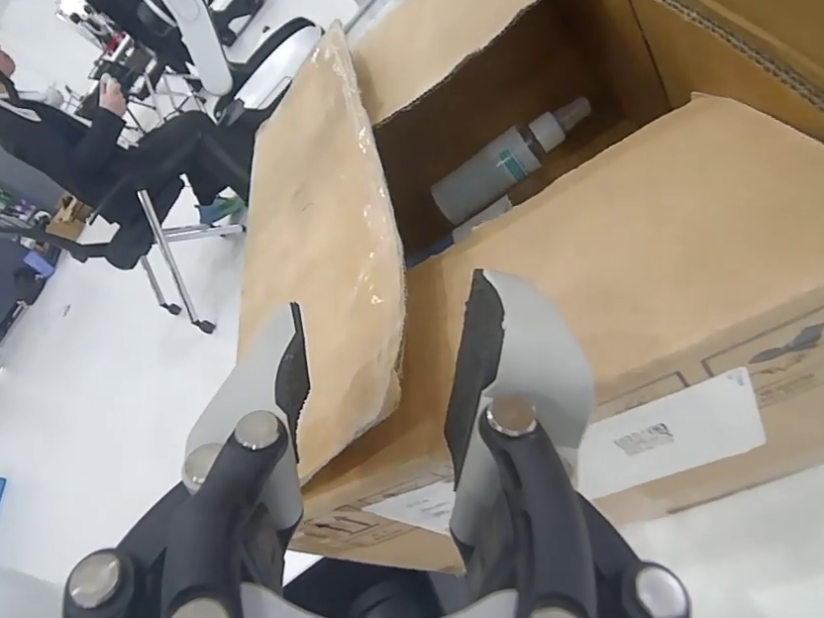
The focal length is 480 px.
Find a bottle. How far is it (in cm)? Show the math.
Position in the image: (519, 149)
Edges: (500, 136), (529, 175)
Apparent size = √((529 − 500)² + (175 − 136)²) = 49 px
Actual size ≈ 3.4 cm
Distance = focal length × actual size / apparent size = 480 × 3.4 / 49 = 33.3 cm
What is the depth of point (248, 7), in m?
4.415
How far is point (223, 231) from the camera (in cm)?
211.7
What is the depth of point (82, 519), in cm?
201.5
